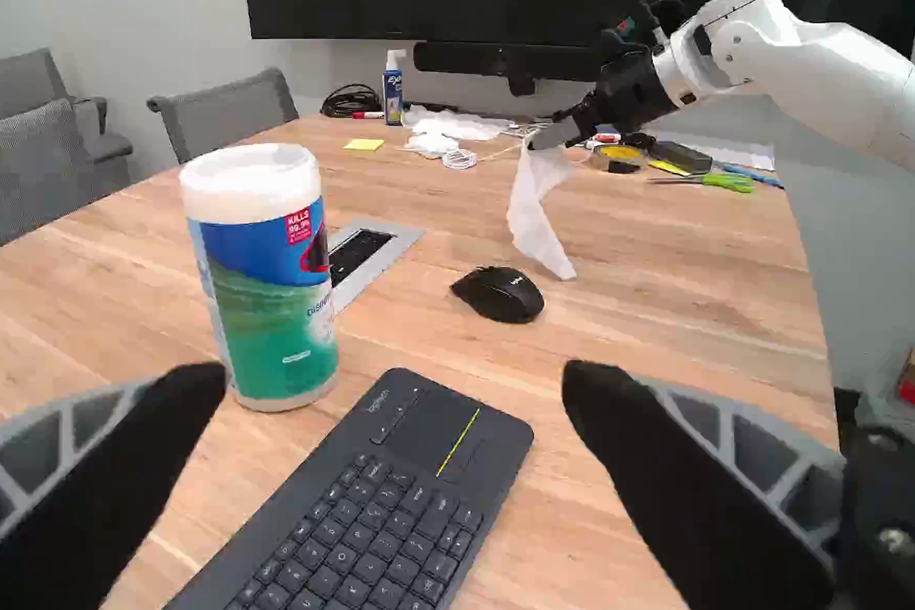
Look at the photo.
width across the disinfecting wipe at (251,198): 9.8 centimetres
width of the small black mouse at (501,294) in scene: 8.2 centimetres
approx. length of the disinfecting wipe at (251,198): 22.5 centimetres
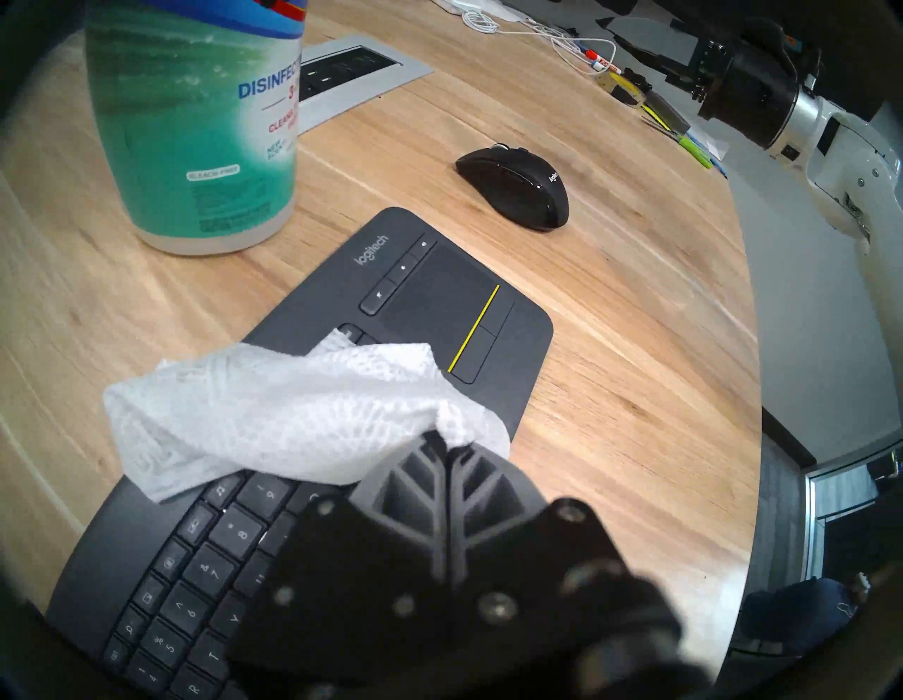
width across the black mouse at (515,181): 5.8 centimetres
approx. length of the black mouse at (515,181): 9.3 centimetres
